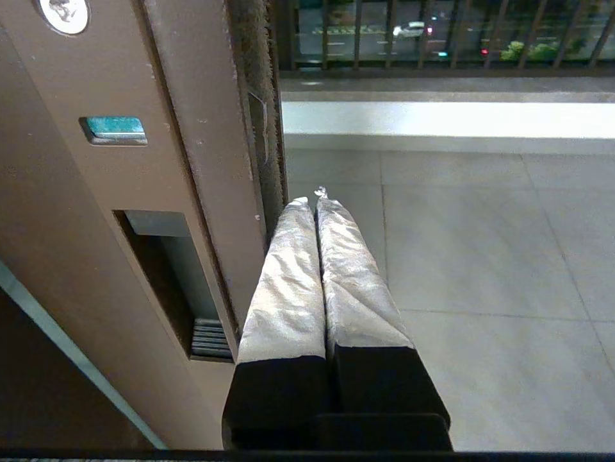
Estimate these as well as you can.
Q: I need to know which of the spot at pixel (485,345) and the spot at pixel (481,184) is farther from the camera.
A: The spot at pixel (481,184).
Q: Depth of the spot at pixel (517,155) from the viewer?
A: Approximately 1.94 m.
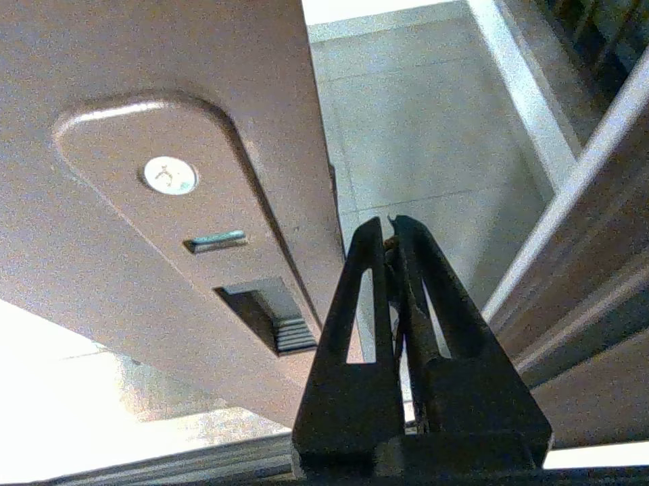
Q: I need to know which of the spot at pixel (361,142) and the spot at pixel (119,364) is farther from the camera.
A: The spot at pixel (361,142).
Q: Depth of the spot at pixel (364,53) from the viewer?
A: Approximately 1.73 m.
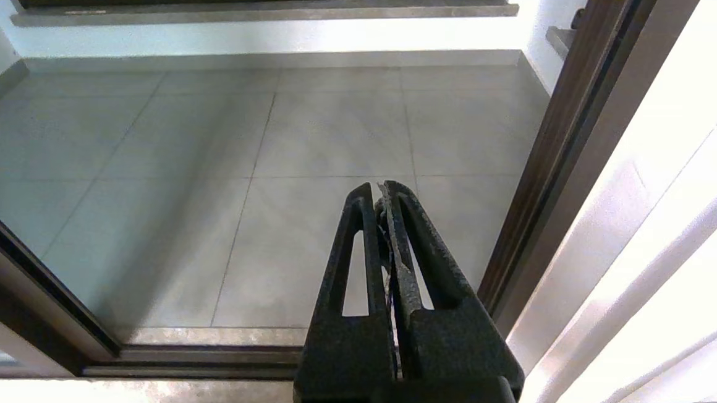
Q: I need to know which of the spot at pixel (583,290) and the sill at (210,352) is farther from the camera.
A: The sill at (210,352).
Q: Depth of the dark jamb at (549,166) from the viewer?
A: Approximately 0.54 m.
